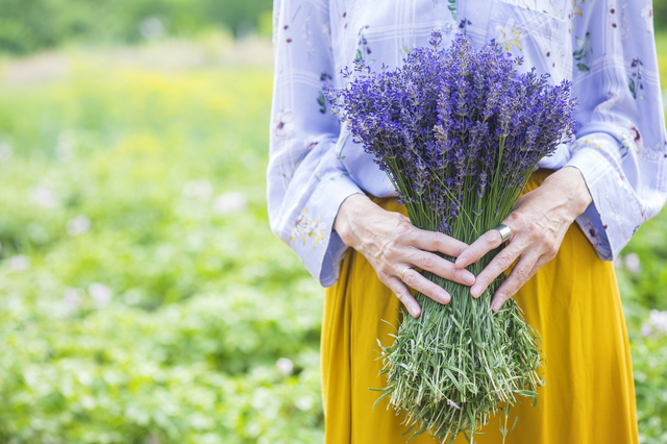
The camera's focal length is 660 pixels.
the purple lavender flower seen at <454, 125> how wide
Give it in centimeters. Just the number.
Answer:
25.0
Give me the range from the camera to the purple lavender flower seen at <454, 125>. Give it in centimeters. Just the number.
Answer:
67.5
